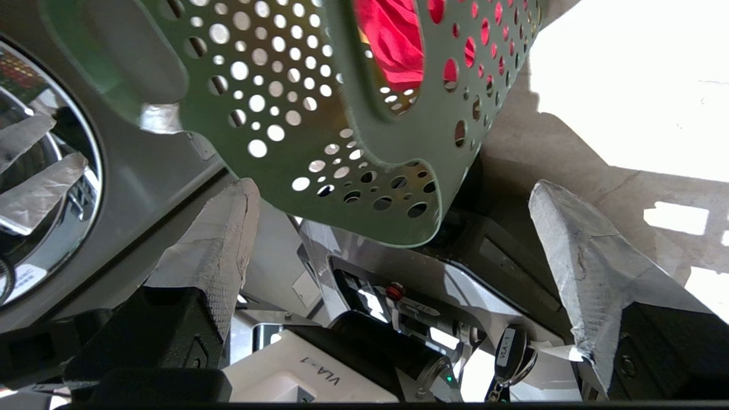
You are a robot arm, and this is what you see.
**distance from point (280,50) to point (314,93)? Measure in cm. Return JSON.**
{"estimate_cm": 6.1}

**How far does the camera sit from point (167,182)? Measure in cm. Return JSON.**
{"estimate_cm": 96.5}

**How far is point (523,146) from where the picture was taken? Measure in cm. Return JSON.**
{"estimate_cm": 56.5}

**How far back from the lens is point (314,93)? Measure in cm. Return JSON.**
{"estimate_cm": 44.0}

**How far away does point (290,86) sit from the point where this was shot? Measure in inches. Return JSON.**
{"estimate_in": 16.7}

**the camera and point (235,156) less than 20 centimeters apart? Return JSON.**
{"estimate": false}

